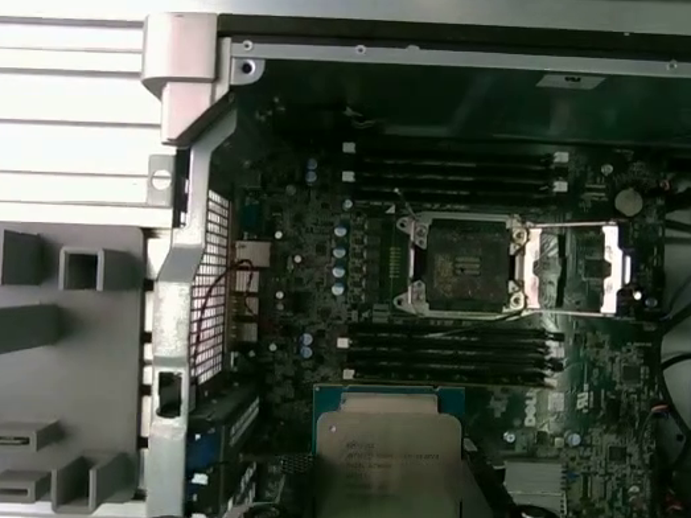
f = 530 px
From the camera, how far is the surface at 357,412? 152 millimeters
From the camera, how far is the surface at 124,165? 405 millimeters
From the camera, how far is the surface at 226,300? 341 millimeters
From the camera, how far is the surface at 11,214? 405 millimeters
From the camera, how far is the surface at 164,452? 225 millimeters
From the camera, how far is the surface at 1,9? 412 millimeters
